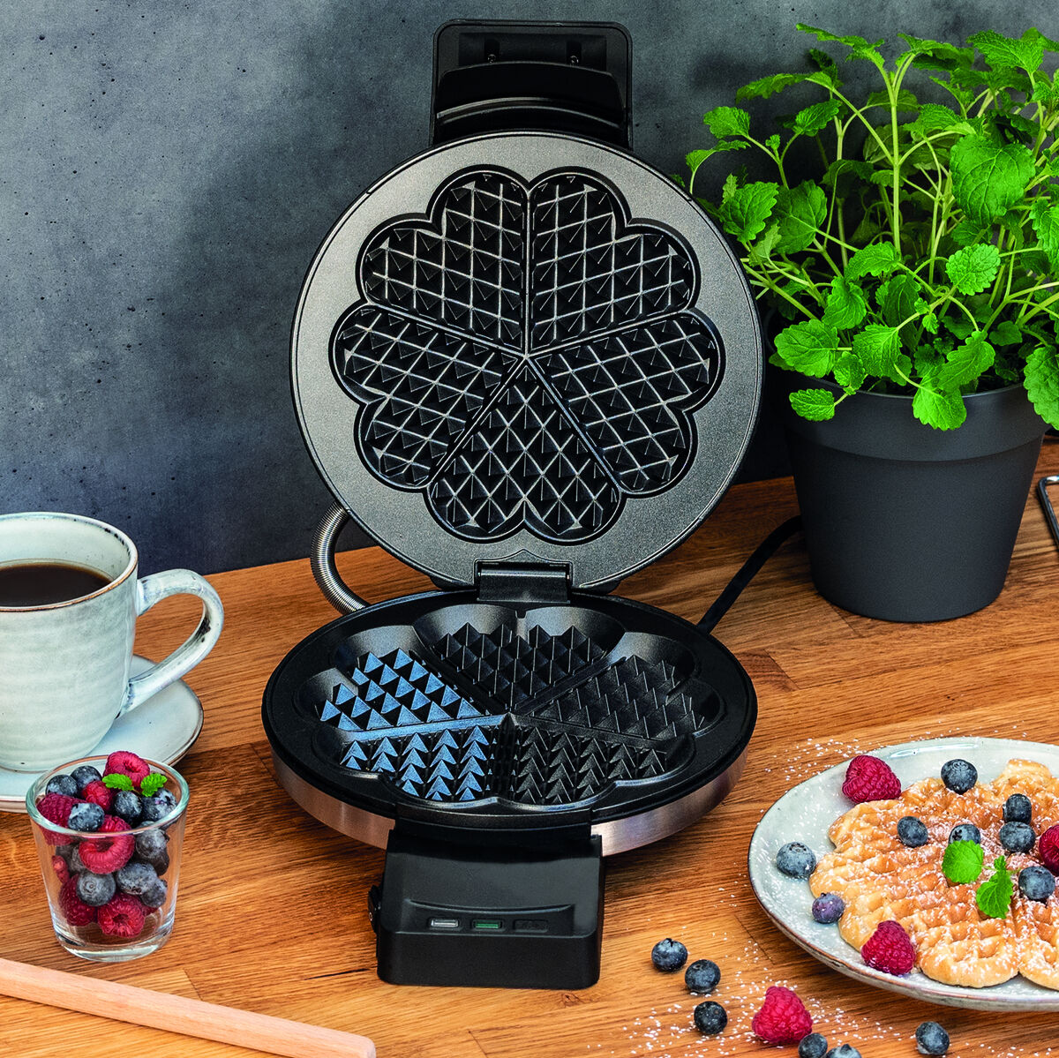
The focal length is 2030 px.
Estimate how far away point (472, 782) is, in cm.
84.5
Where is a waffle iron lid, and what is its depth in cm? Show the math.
Pixel: (526, 361)
Opposite edges: (295, 320), (758, 400)
Span in pixels = sqrt((758 - 295)^2 + (400 - 320)^2) = 470 px
Physical span: about 21.7 cm
Distance = focal length * physical span / span in pixels = 2030 * 21.7 / 470 = 93.7 cm
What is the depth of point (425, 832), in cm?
78.9
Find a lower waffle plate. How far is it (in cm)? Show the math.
Pixel: (508, 715)
Opposite edges: (263, 710), (754, 719)
Span in pixels = sqrt((754 - 263)^2 + (719 - 710)^2) = 491 px
Physical span: about 21.3 cm
Distance = focal length * physical span / span in pixels = 2030 * 21.3 / 491 = 88.1 cm
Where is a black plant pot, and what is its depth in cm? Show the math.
Pixel: (911, 498)
Opposite edges: (799, 497), (1023, 503)
Span in pixels = sqrt((1023 - 799)^2 + (503 - 497)^2) = 224 px
Physical span: about 10.7 cm
Distance = focal length * physical span / span in pixels = 2030 * 10.7 / 224 = 97.0 cm
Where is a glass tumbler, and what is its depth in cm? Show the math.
Pixel: (110, 861)
Opposite edges: (100, 757), (118, 961)
Span in pixels = sqrt((118 - 100)^2 + (961 - 757)^2) = 205 px
Physical span: about 7.8 cm
Distance = focal length * physical span / span in pixels = 2030 * 7.8 / 205 = 77.2 cm
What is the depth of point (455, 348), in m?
0.942
